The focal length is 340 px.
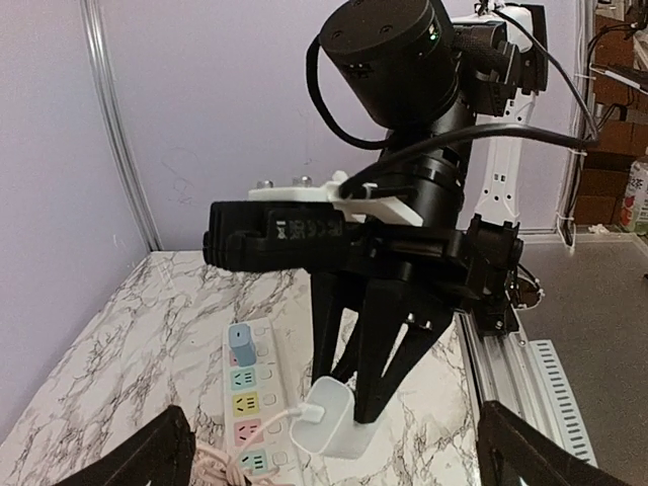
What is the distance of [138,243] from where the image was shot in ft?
2.580

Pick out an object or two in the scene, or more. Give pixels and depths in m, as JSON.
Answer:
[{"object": "blue adapter", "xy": [241, 344], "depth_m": 0.419}]

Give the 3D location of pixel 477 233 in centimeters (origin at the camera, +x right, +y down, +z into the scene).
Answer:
(21.2, -2.4, 46.4)

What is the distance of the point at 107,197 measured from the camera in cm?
67.8

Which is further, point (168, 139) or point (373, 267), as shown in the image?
point (168, 139)

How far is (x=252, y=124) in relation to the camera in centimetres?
65.5

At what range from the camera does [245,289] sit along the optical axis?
0.637 meters

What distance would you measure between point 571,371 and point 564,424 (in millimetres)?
92

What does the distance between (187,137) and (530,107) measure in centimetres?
65.9

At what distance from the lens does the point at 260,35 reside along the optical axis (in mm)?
558

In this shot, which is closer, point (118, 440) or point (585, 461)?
point (585, 461)

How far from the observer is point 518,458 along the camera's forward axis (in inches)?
2.57

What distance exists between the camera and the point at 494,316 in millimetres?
483

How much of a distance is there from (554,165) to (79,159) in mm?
1020

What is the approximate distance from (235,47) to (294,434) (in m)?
0.665

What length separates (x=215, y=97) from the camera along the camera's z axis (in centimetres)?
63.3

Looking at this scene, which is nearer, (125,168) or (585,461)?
(585,461)

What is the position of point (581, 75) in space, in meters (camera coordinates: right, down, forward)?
(0.498, -0.346, 0.490)
